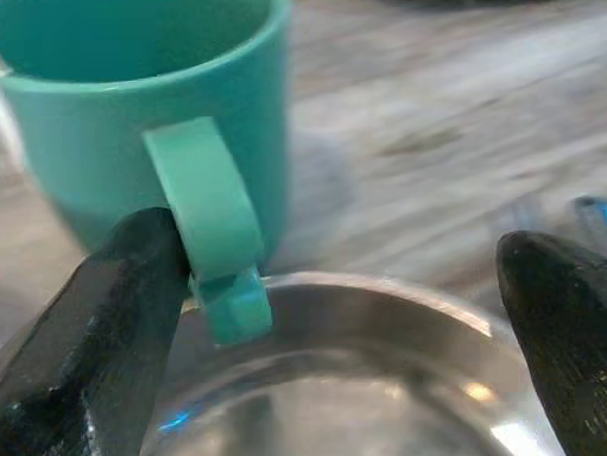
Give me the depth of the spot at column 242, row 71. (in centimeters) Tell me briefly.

Depth: 10.7cm.

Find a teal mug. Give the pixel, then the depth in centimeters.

column 131, row 106, 9.6cm

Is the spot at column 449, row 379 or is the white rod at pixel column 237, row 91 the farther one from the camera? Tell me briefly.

I don't see any white rod in this image.

